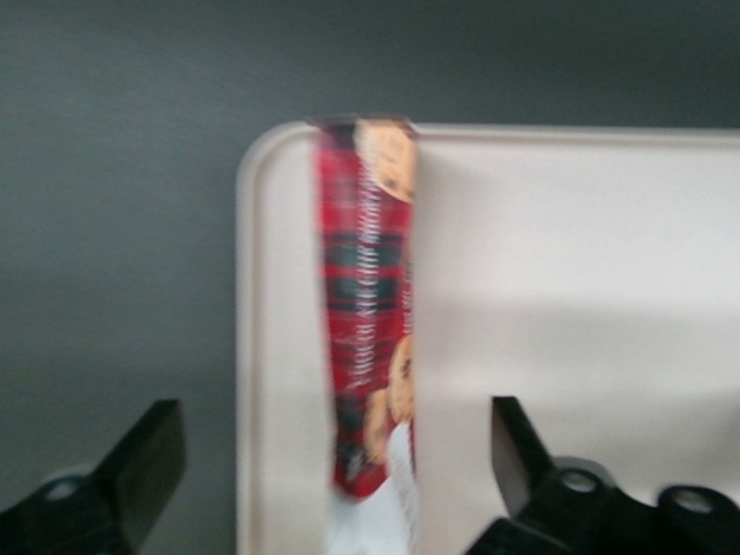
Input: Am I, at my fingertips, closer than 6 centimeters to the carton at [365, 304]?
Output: Yep.
